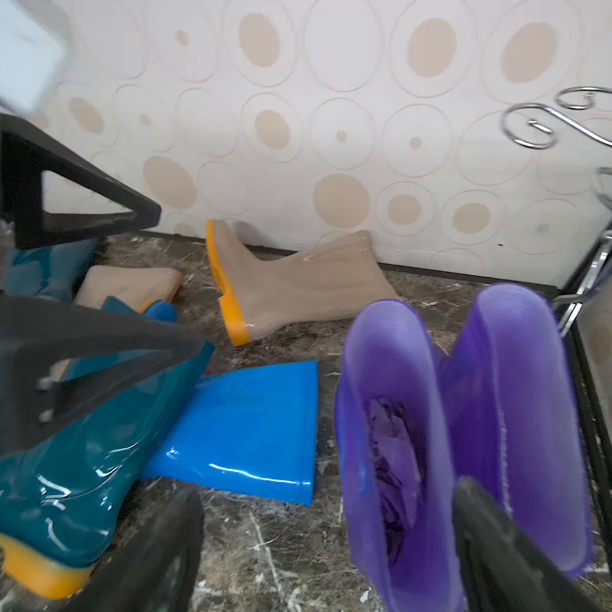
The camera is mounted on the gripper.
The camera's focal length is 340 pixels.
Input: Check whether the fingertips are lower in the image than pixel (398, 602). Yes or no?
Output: no
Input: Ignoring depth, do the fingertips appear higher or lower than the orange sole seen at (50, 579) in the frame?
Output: higher
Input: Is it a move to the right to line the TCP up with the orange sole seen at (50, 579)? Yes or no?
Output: no
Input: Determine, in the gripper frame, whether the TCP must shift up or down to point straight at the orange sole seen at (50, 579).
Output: down
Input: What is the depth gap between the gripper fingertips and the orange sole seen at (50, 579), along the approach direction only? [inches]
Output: approximately 4.7 in
